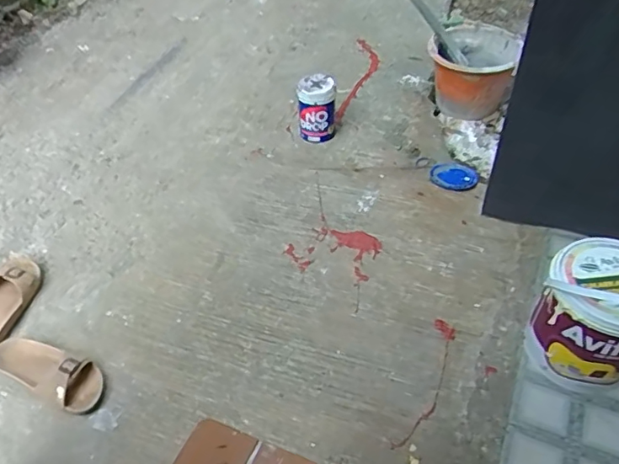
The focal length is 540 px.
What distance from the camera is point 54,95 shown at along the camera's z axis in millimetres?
1749

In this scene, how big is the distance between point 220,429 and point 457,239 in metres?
0.887

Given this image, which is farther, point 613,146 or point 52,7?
point 52,7

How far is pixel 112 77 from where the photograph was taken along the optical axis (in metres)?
1.799

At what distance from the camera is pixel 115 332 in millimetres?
1078

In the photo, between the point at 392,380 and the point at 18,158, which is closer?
the point at 392,380

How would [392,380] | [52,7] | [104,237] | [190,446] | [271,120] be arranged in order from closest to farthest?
[190,446]
[392,380]
[104,237]
[271,120]
[52,7]

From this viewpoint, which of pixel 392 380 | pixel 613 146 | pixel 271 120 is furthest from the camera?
pixel 271 120

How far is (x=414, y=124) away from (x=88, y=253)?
983mm

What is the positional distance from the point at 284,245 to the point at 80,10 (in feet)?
5.122

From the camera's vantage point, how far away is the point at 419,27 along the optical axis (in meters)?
1.904

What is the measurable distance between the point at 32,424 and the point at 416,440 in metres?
0.664

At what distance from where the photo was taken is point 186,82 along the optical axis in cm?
184.5

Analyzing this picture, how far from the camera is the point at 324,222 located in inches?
50.31

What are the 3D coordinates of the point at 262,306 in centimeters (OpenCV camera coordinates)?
(-9.8, 15.4, 111.1)

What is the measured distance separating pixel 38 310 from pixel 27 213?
1.118 ft

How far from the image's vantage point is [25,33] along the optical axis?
2034mm

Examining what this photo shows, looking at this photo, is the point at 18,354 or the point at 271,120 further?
the point at 271,120

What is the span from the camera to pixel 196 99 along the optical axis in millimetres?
1756

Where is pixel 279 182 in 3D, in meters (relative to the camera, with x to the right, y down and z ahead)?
(-0.079, -0.129, 1.394)

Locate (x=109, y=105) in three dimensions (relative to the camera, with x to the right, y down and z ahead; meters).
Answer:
(-0.632, -0.398, 1.687)

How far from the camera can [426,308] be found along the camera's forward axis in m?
1.082

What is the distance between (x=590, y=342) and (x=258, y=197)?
81.7 cm
